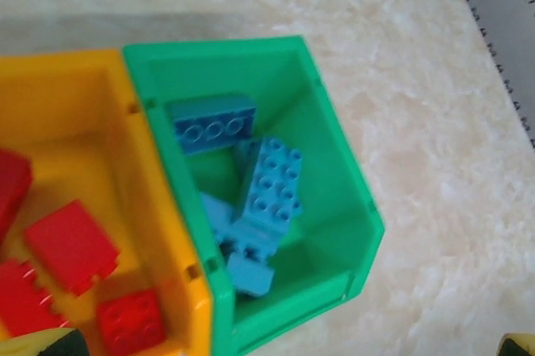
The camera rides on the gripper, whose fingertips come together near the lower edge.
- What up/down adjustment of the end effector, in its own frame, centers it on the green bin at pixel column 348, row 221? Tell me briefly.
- Go 6.2 cm down.
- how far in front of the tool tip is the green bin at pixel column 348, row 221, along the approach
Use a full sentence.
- Only counting the approach direction, the green bin at pixel column 348, row 221 is forward of the fingertip plane by 17.5 cm.
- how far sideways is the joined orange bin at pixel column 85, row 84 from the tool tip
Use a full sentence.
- The sideways correction needed to align the end effector with the joined orange bin at pixel column 85, row 84 is 10.9 cm left.
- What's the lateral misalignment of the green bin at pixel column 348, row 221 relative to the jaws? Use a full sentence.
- With respect to the gripper tips, the lateral displacement of the green bin at pixel column 348, row 221 is 4.0 cm right.
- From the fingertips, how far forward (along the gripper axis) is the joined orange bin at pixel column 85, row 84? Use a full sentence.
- Measured along the approach axis, the fingertips are short of the joined orange bin at pixel column 85, row 84 by 15.3 cm.
